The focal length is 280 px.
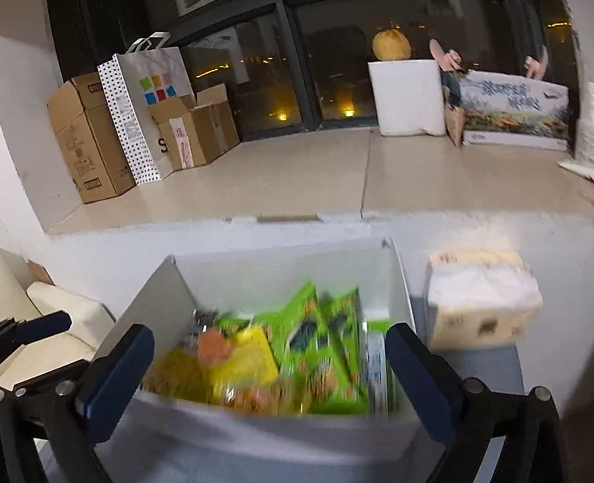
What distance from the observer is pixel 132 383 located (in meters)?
0.080

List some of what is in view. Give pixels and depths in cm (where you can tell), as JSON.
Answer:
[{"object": "tissue pack", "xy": [478, 300], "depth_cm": 23.5}, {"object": "cream cushion", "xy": [14, 296]}, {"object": "printed carton", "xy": [516, 111]}, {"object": "paper bag", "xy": [142, 105], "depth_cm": 62.9}, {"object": "white foam box", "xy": [407, 98], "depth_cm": 54.0}]

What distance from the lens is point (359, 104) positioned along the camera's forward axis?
2.492 feet

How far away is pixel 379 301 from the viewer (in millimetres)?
331

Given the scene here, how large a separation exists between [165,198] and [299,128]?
0.481m

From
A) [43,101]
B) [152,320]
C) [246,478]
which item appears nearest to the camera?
[246,478]

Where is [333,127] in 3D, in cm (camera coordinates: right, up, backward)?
(11.6, 34.1, -79.7)

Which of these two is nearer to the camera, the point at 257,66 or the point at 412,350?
the point at 412,350

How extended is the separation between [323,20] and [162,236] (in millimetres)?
730

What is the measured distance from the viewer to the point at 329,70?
72.1cm

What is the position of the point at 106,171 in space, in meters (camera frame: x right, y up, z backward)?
(-0.527, 0.201, -0.646)

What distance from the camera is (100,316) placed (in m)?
0.687

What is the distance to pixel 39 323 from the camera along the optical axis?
15.4 cm

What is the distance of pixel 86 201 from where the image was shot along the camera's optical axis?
2.448 feet

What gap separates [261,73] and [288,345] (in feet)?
2.641

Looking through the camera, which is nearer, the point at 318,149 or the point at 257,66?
the point at 318,149

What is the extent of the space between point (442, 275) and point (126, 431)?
1.335 feet

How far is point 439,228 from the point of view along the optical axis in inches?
12.13
